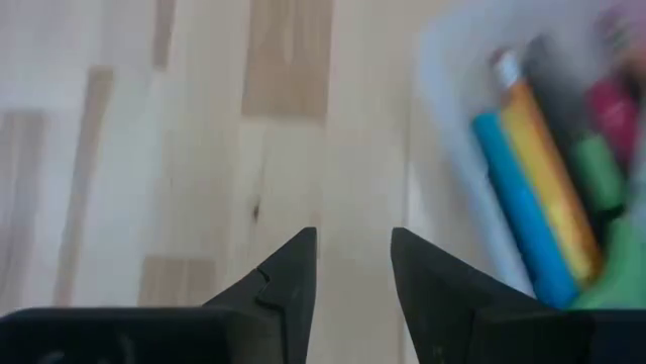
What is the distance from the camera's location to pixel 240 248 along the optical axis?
0.544 ft

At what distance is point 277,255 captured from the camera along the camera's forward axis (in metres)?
0.083

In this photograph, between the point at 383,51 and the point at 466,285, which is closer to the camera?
the point at 466,285

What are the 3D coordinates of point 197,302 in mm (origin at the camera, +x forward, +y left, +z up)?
(163, 63, -59)

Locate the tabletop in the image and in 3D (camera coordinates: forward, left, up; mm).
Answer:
(203, 152), at (173, 63, 17)

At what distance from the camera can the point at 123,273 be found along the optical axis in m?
0.166

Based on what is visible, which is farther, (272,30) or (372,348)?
(272,30)

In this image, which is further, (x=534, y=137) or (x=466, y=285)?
(x=534, y=137)

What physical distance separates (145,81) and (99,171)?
54 millimetres

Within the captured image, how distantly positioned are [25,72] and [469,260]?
0.850 ft

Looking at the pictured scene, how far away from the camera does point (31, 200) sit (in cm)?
17.2

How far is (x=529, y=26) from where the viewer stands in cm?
17.7

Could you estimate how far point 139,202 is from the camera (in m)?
0.170

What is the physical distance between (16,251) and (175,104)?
0.363 ft

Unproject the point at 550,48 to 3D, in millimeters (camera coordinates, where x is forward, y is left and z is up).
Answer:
(175, -122, 74)

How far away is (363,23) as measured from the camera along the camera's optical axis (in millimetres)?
180

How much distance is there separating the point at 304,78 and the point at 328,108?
21 millimetres

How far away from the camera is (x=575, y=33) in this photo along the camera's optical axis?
17.6 cm
